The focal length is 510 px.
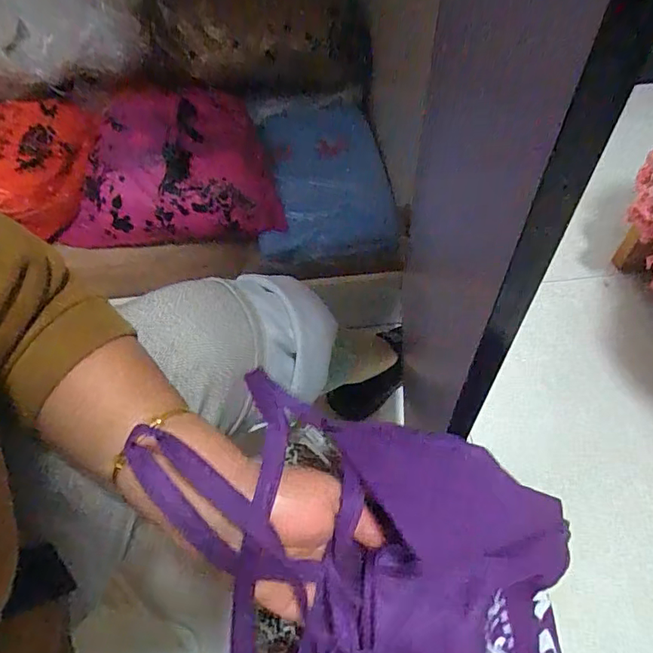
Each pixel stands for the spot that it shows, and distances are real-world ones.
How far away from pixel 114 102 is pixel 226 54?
0.641 feet

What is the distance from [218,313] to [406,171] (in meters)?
0.384

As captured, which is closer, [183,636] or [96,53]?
[183,636]

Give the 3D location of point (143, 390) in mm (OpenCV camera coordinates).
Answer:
(-115, 41, 319)

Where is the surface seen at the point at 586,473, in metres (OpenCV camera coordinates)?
(0.369, 0.208, 0.721)

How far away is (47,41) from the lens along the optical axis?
0.818 m

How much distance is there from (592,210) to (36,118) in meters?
1.007

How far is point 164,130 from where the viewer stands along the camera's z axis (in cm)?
77.8

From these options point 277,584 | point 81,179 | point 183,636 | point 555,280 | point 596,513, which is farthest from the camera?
point 555,280

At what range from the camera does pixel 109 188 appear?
2.588 feet

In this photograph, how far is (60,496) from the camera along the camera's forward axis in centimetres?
37.2

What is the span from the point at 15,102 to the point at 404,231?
657mm

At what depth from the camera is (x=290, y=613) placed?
0.950 ft

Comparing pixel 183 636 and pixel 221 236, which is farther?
pixel 221 236

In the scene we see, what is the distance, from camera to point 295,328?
488mm

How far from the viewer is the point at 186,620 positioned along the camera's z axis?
634 millimetres

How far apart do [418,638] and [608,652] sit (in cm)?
52.1

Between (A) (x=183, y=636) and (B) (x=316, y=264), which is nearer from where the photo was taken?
(A) (x=183, y=636)

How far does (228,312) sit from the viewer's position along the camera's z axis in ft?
1.416

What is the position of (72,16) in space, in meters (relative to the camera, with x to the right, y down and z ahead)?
(-0.403, -0.490, 0.804)

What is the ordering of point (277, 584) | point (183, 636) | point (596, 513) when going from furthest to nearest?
point (596, 513)
point (183, 636)
point (277, 584)

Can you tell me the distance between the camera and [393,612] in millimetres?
288

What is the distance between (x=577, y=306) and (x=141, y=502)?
861mm
